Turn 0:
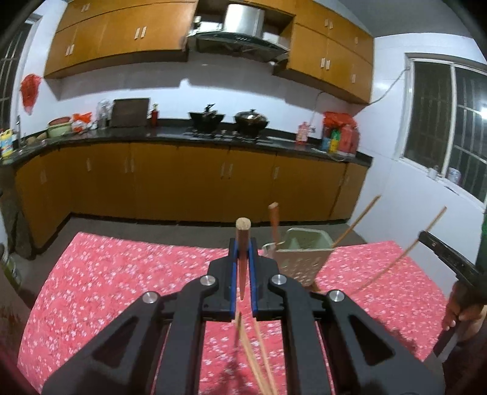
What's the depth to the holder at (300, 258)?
About 315 mm
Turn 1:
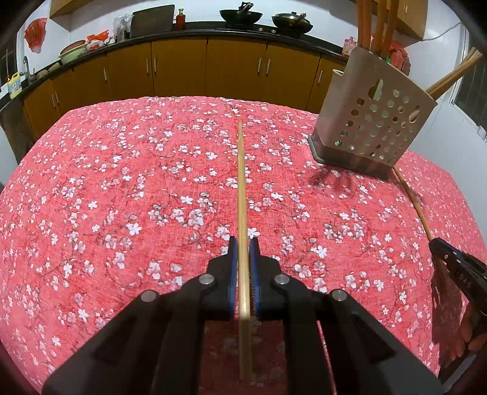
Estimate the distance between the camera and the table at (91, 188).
About 139 mm
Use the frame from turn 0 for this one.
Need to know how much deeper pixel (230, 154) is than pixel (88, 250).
About 1002 mm
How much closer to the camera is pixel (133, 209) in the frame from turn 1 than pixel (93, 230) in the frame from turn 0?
1066 mm
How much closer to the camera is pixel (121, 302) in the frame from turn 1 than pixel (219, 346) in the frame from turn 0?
153 mm
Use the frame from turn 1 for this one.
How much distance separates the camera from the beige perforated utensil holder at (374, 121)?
About 151 mm
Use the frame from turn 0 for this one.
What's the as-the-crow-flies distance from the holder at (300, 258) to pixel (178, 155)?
About 1179 mm
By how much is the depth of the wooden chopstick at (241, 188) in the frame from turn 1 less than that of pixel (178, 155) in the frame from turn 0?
1116 mm
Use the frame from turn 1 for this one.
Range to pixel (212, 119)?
About 234 mm
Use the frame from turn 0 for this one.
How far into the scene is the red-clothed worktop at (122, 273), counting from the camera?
About 327 mm
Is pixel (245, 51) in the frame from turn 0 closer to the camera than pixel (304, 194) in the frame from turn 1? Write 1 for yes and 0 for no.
0
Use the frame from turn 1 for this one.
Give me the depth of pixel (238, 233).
About 120 mm
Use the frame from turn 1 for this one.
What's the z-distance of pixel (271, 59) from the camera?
About 950 mm
